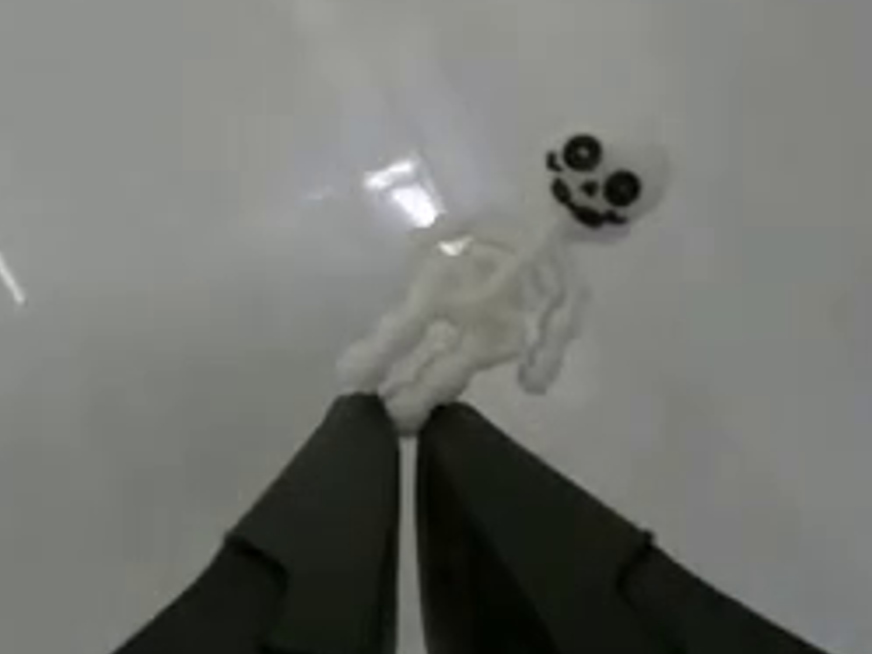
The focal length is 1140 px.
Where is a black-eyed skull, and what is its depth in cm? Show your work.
Pixel: (611, 173)
Endpoints: (551, 187), (663, 187)
Size in pixels = 663 - 551 = 112 px
Physical size ≈ 1.7 cm
Depth = focal length · physical size / size in pixels = 1140 · 1.7 / 112 = 17.3 cm
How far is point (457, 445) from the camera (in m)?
0.093
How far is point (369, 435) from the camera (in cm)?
9.6
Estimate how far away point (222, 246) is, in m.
0.164
